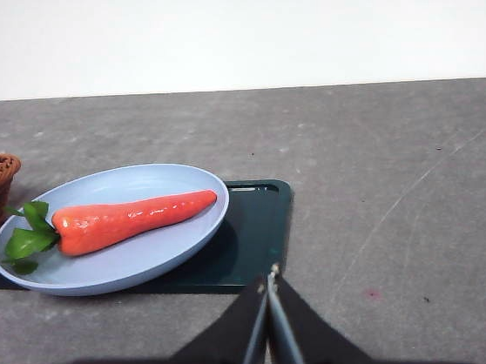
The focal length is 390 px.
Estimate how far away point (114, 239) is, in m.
0.34
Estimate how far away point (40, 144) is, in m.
0.60
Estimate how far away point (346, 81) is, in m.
0.72
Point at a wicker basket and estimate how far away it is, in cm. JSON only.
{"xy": [1, 167], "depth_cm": 38.0}
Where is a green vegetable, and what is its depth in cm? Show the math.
Location: (26, 243)
Edge pixels: (12, 236), (59, 239)
Size in the image = sqrt((59 - 12)^2 + (239 - 236)^2) = 47 px
Real size: about 4.0 cm
Depth = focal length * real size / size in the image = 390 * 4.0 / 47 = 33.2 cm
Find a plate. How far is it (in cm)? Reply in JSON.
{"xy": [132, 261], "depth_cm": 33.1}
